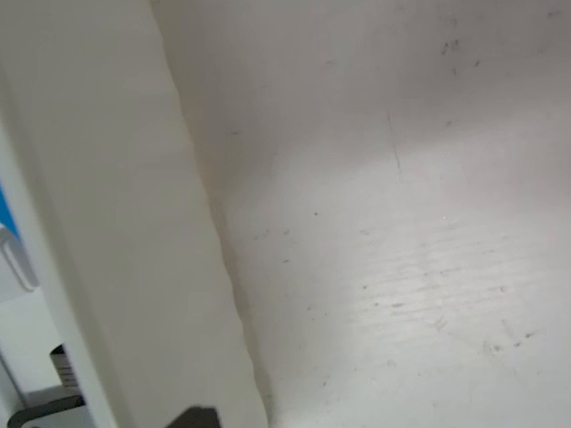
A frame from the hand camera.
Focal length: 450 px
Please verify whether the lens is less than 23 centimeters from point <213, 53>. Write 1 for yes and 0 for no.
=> 1
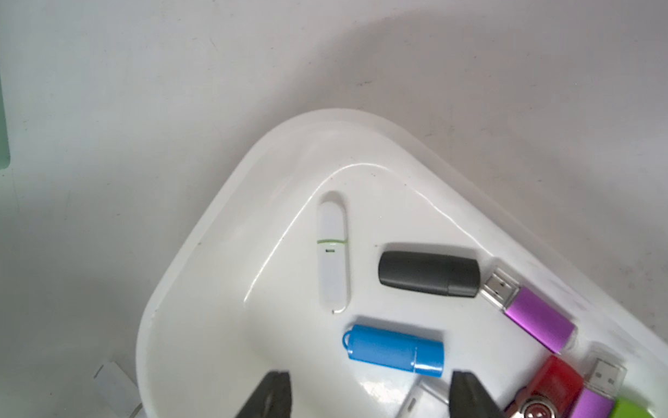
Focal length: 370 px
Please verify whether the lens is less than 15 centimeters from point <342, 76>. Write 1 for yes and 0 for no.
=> 0
